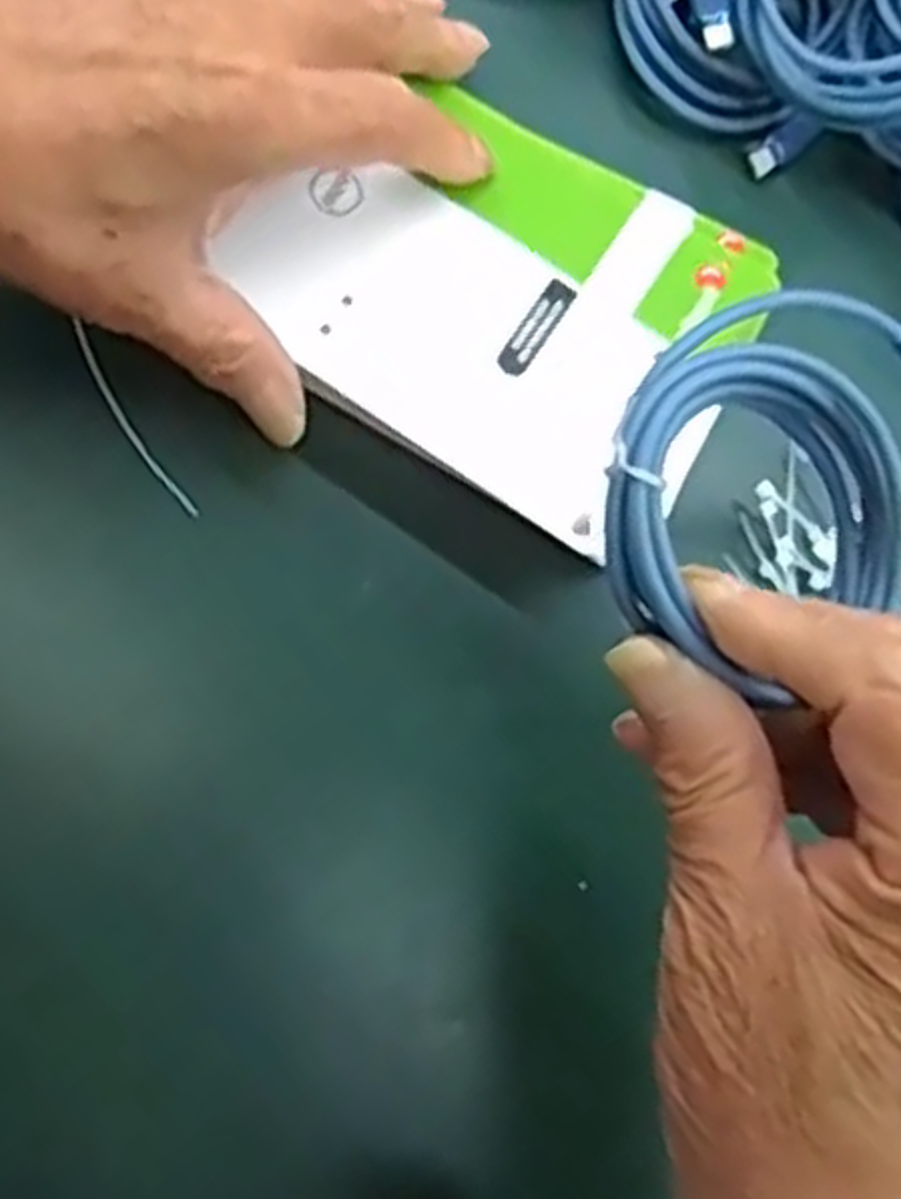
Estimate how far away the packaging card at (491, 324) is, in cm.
38.1
